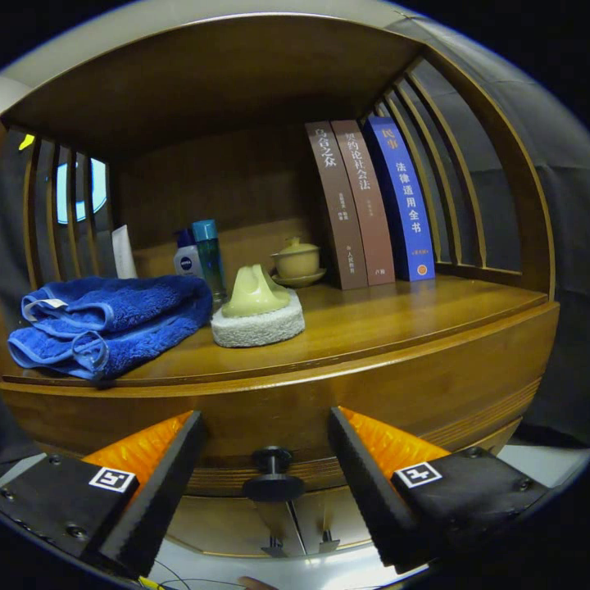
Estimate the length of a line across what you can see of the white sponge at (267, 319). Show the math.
Actual size ≈ 6.9 cm
Edge pixels: (213, 335), (301, 310)
Size in pixels = √((301 - 213)² + (335 - 310)²) = 91 px
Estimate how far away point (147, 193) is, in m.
0.45
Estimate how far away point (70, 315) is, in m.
0.20
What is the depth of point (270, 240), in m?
0.47
